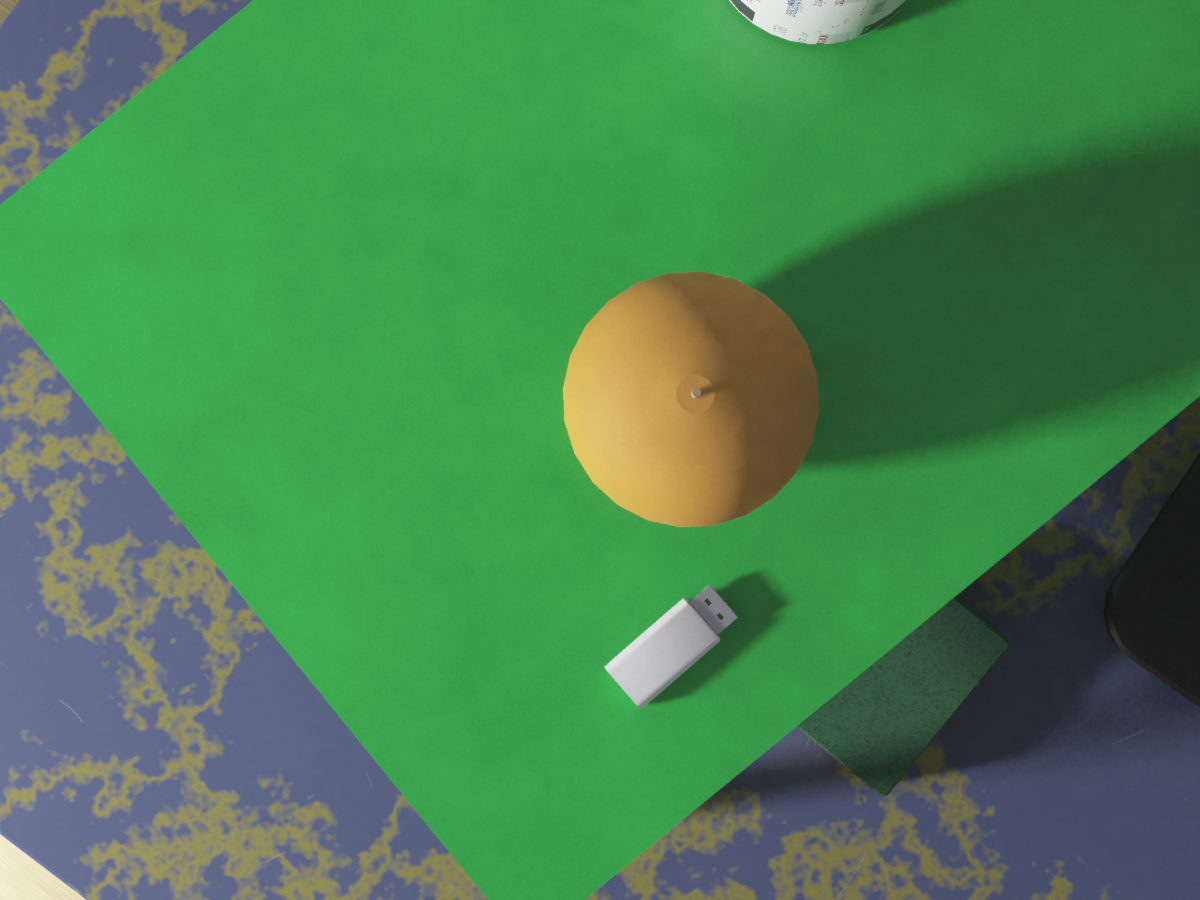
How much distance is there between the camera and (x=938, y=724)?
1020 mm

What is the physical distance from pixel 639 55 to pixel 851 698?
365 millimetres

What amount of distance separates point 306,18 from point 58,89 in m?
0.339

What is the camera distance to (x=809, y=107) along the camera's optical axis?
0.761m

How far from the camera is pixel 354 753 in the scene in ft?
3.466

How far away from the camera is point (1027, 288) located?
76.0 cm

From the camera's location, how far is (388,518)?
29.85 inches

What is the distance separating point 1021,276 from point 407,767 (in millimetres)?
258

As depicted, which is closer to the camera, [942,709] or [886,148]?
[886,148]

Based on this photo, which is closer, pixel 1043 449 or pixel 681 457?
pixel 681 457

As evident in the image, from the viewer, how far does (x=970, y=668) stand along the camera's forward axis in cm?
102.0

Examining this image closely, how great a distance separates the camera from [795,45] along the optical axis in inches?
30.00

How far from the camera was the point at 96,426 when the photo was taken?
1060 millimetres

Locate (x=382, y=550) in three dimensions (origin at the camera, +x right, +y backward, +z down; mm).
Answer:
(-71, -758, 33)

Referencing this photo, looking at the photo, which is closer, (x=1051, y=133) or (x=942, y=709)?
(x=1051, y=133)

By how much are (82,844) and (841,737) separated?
348mm

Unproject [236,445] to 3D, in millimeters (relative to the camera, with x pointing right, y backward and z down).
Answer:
(-119, -759, -1)
